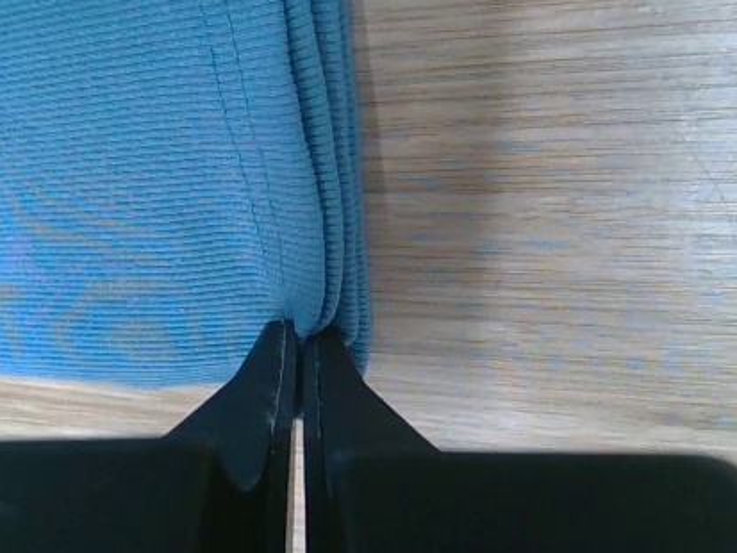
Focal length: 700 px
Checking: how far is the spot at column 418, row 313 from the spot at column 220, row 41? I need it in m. 0.07
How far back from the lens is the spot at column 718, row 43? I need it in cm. 11
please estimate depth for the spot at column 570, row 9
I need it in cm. 11
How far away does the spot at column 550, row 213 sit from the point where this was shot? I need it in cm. 13
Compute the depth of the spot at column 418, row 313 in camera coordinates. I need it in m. 0.15
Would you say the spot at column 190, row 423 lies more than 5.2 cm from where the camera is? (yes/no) yes
